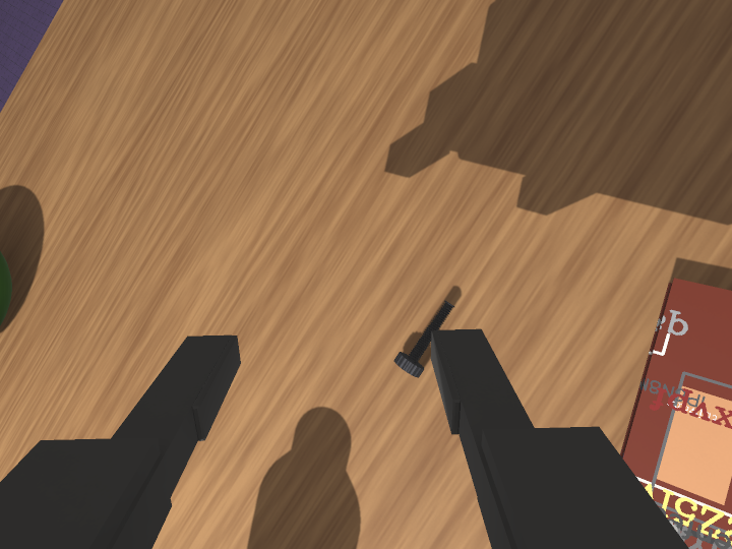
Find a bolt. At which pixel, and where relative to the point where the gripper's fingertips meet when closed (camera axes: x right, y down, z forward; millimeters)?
(422,344), offset (36, 10, 71)

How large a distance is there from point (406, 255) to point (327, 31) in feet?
0.525

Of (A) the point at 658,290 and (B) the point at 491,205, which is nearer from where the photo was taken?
(A) the point at 658,290

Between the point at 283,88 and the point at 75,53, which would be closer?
the point at 283,88

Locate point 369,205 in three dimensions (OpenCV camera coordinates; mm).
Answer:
(2, -38, 255)

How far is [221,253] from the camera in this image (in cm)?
29.1

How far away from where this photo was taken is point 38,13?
5.662 feet

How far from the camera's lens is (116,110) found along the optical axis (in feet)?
1.194

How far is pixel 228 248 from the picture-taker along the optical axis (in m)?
0.290

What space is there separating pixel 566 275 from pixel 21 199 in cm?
43.2

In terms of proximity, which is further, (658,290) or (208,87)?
(208,87)

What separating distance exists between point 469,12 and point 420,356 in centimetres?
18.9

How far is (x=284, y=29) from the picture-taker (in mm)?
307

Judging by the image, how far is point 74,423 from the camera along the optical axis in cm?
31.4

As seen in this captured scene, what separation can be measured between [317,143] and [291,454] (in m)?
0.178

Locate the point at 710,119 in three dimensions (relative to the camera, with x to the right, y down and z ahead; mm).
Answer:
(147, -66, 196)

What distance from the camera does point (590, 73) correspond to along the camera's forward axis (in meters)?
0.220

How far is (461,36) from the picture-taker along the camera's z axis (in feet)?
0.827
